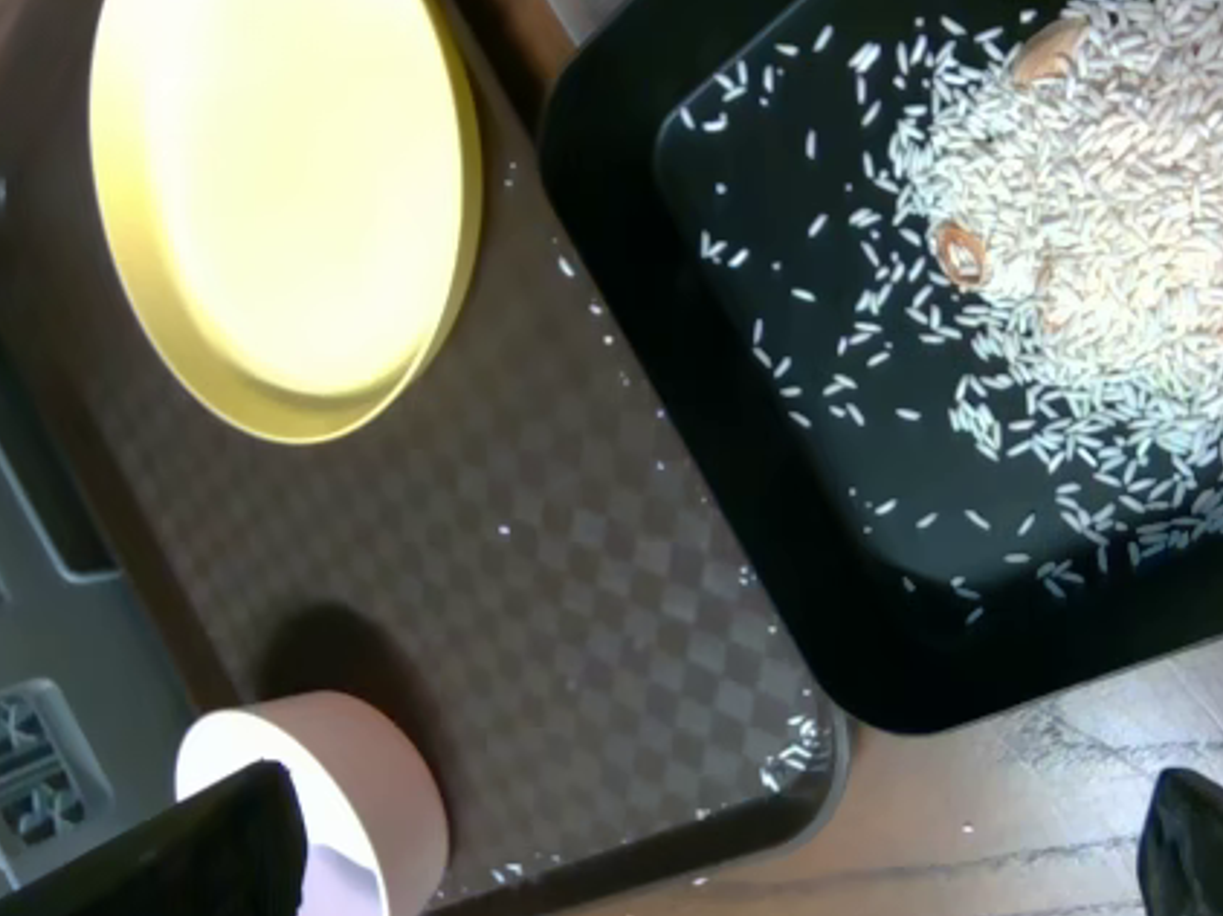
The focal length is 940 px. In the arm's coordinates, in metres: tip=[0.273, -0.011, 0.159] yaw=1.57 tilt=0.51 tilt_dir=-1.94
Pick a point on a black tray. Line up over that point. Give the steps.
Black tray: pixel (923, 671)
Spot straight below the gripper: (1020, 494)
Error right in the image ≈ -0.019 m
Error up in the image ≈ -0.049 m
Image right, in the arm's axes = (cos(yaw), sin(yaw)) = (cos(1.57), sin(1.57)) = (0.001, 1.000)
Image up, in the arm's axes = (-sin(yaw), cos(yaw)) = (-1.000, 0.001)
Move = error right × image right + error up × image up = -0.019 × (0.001, 1.000) + (-0.049) × (-1.000, 0.001) = (0.049, -0.019) m
New position = tip + move = (0.273, -0.011) + (0.049, -0.019) = (0.322, -0.030) m
Length of the move = √(0.049² + (-0.019)²) = 0.053 m
Lined up before the move (within 0.02 m)? 0.053 ≥ 0.02, so no
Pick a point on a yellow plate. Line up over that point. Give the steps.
Yellow plate: pixel (285, 140)
Spot straight below the gripper: (1020, 494)
Error right in the image ≈ -0.255 m
Error up in the image ≈ 0.099 m
Image right, in the arm's axes = (cos(yaw), sin(yaw)) = (cos(1.57), sin(1.57)) = (0.001, 1.000)
Image up, in the arm's axes = (-sin(yaw), cos(yaw)) = (-1.000, 0.001)
Move = error right × image right + error up × image up = -0.255 × (0.001, 1.000) + 0.099 × (-1.000, 0.001) = (-0.099, -0.255) m
New position = tip + move = (0.273, -0.011) + (-0.099, -0.255) = (0.174, -0.266) m
Length of the move = √((-0.099)² + (-0.255)²) = 0.274 m
Lined up before the move (within 0.02 m)? 0.274 ≥ 0.02, so no
